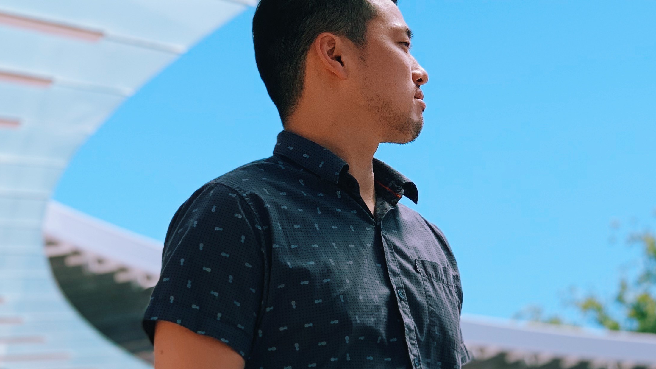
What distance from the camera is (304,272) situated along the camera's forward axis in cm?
161

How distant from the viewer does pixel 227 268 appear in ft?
5.12

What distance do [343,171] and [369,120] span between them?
0.33 feet

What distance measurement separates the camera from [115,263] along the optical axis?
17.6 meters

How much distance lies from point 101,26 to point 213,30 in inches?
31.8

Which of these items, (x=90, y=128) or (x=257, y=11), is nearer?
(x=257, y=11)

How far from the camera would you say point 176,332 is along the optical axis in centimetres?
153

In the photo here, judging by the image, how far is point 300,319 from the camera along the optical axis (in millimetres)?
1591

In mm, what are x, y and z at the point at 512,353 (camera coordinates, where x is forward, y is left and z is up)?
(19609, -3224, -2944)

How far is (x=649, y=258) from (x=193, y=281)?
39.3 meters

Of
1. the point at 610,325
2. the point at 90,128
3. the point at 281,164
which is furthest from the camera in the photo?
the point at 610,325

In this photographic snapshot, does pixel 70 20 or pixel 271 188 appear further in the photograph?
pixel 70 20

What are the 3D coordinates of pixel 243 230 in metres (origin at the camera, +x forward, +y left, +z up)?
(1.59, 0.12, -0.07)

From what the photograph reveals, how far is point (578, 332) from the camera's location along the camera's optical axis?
1989 cm

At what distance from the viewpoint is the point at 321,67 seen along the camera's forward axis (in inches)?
73.7

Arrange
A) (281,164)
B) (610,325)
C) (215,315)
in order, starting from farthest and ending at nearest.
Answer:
1. (610,325)
2. (281,164)
3. (215,315)

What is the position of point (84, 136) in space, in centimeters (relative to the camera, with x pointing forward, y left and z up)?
(948, 212, 41)

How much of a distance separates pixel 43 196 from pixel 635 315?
1220 inches

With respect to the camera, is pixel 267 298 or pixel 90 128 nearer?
pixel 267 298

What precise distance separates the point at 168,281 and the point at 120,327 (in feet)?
74.6

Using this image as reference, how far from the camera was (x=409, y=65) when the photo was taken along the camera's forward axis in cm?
187

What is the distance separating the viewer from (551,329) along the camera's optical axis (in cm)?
1909

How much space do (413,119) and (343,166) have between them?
0.14 metres
